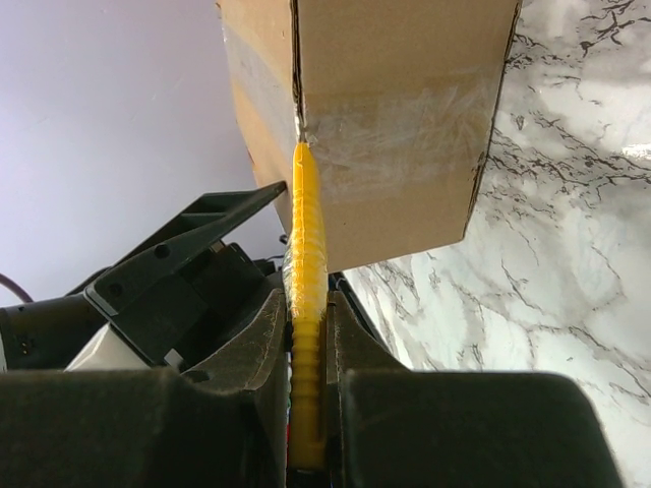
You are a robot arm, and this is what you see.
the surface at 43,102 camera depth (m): 0.658
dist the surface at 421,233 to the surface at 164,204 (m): 0.707
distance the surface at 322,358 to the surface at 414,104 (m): 0.130
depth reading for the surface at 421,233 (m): 0.236
